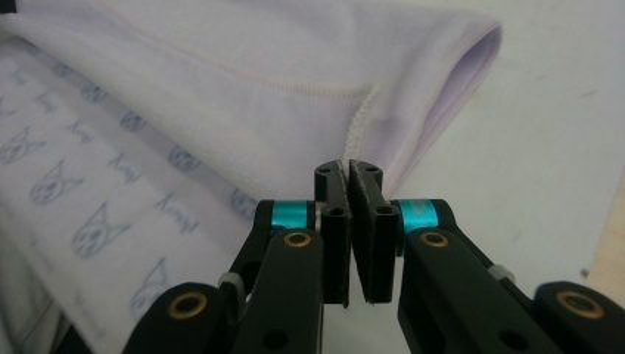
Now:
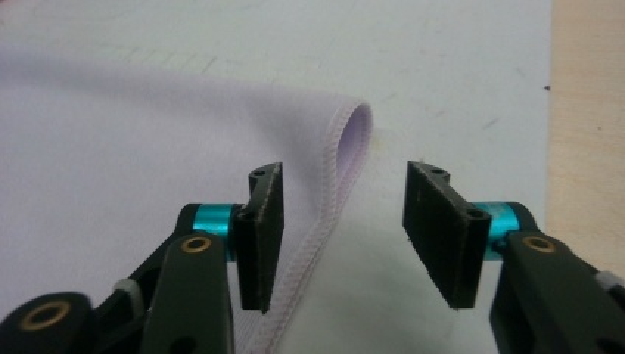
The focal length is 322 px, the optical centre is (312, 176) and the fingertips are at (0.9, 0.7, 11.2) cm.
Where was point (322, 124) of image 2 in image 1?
[431, 56]
